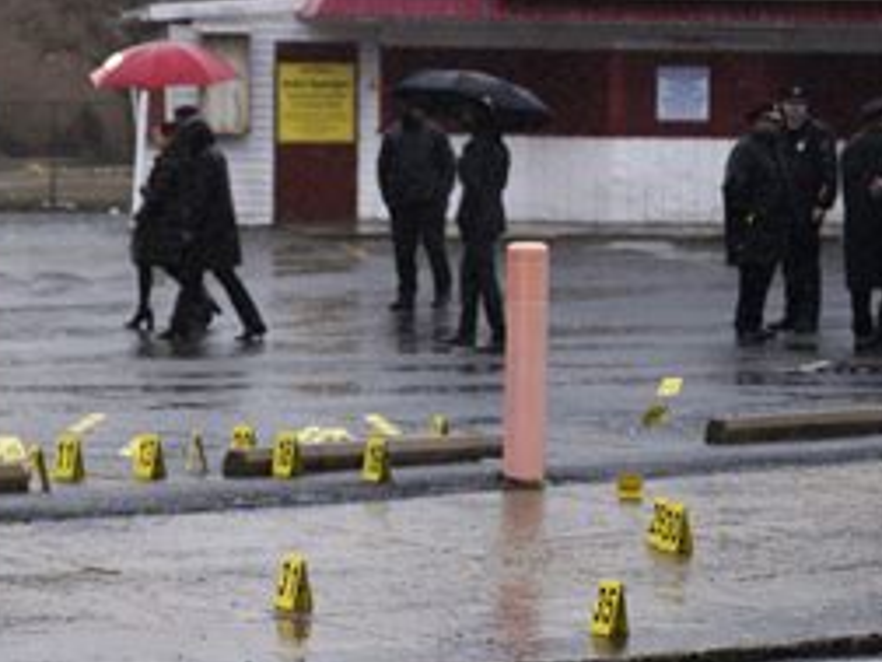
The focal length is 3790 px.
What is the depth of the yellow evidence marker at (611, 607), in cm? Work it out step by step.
Edge pixels: (608, 580), (608, 641)
Physical size across the view ≈ 21.3 cm
Size in the image = 641 - 580 = 61 px
Distance = focal length × physical size / size in the image = 3790 × 21.3 / 61 = 1323.4 cm
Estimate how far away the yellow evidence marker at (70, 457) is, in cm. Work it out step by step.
Edge pixels: (68, 431), (68, 484)
Physical size across the view ≈ 25.0 cm
Size in the image = 484 - 431 = 53 px
Distance = focal length × physical size / size in the image = 3790 × 25.0 / 53 = 1787.7 cm
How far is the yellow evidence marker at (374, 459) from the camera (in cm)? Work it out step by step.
Edge pixels: (380, 433), (375, 484)
Physical size across the view ≈ 23.6 cm
Size in the image = √((380 - 375)² + (484 - 433)²) = 51 px
Distance = focal length × physical size / size in the image = 3790 × 23.6 / 51 = 1753.8 cm
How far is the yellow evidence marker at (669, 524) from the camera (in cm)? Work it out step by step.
Edge pixels: (670, 498), (670, 556)
Physical size across the view ≈ 23.3 cm
Size in the image = 556 - 498 = 58 px
Distance = focal length × physical size / size in the image = 3790 × 23.3 / 58 = 1522.5 cm
